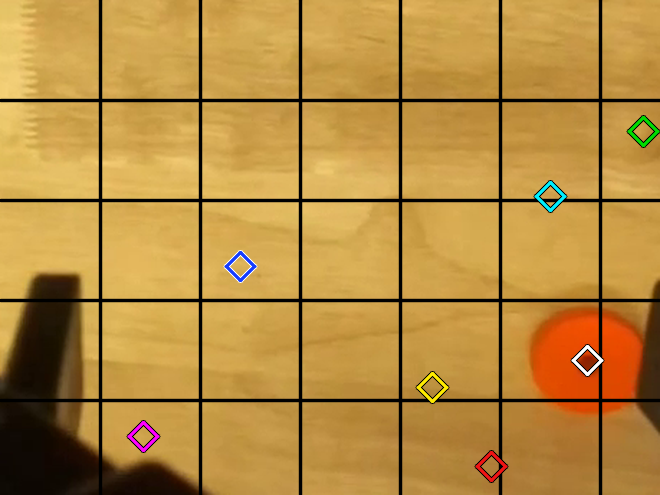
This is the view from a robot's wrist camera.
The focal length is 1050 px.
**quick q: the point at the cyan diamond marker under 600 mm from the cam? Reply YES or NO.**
YES.

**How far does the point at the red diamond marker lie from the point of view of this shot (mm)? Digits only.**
399

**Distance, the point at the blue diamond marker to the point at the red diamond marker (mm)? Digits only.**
115

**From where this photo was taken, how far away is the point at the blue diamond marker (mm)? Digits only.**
389

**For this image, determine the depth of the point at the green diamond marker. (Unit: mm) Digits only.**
365

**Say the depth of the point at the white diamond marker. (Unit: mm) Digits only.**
384

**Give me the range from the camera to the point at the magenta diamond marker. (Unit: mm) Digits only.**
410

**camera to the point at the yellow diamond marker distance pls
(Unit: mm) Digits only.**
393

